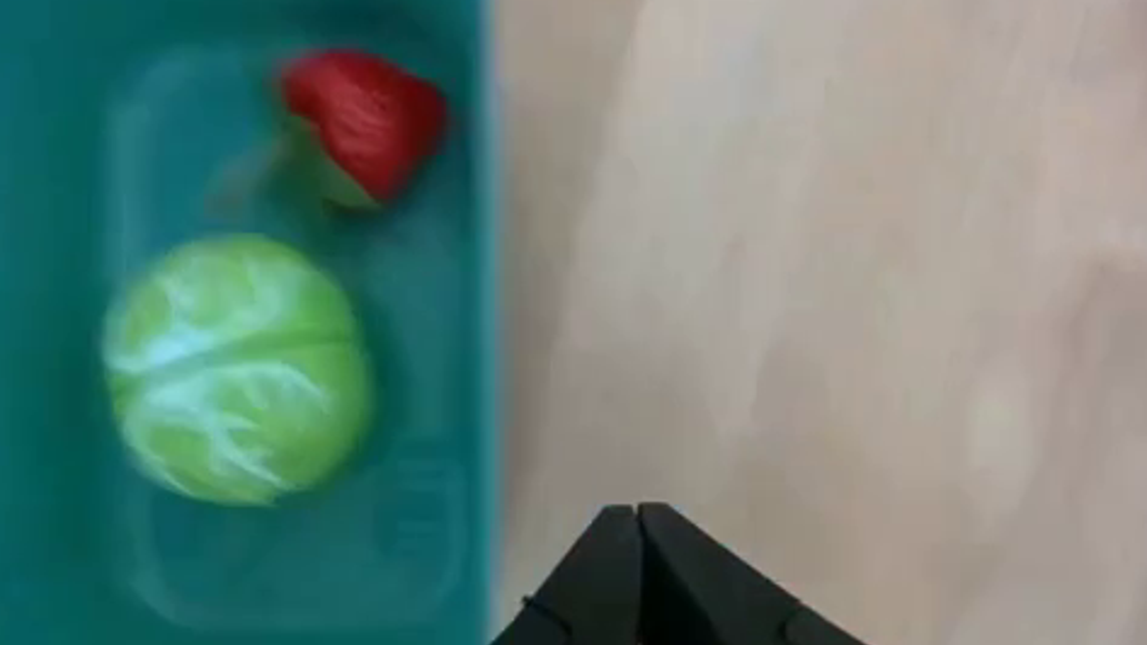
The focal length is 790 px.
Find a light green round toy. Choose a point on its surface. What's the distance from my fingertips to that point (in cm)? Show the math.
Where the fingertips would meet: pixel (632, 536), depth: about 10.9 cm
Light green round toy: pixel (238, 362), depth: about 14.5 cm
Ahead = object depth - fingertip depth = 14.5 - 10.9 = 3.6 cm
Right of the fingertips: about -6.9 cm
Down from the fingertips: about -2.6 cm
Straight-line distance = sqrt(ahead^2 + right^2 + down^2) = sqrt(3.6^2 + (-6.9)^2 + (-2.6)^2) = 8.2 cm
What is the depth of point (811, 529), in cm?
18.7
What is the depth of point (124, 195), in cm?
18.3
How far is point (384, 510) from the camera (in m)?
0.185
